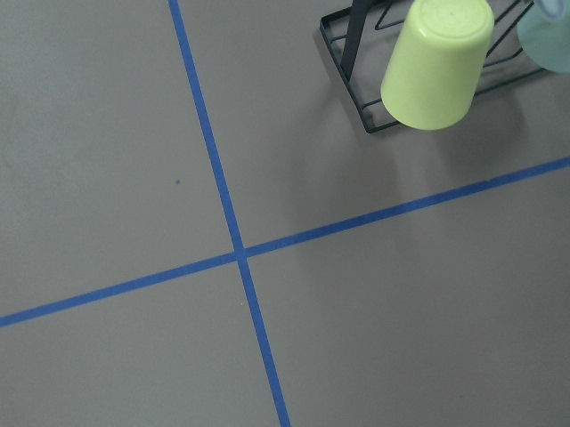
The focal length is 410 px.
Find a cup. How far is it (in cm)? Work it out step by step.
Position in the image: (434, 68)
Edge pixels: (396, 46), (480, 74)
Apparent size = sqrt((480 - 396)^2 + (74 - 46)^2) = 89 px
True size ≈ 6.4 cm
Distance from the camera = focal length * true size / apparent size = 410 * 6.4 / 89 = 29.5 cm
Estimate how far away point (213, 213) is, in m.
0.43
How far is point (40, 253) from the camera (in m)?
0.44
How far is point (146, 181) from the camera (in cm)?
44.0
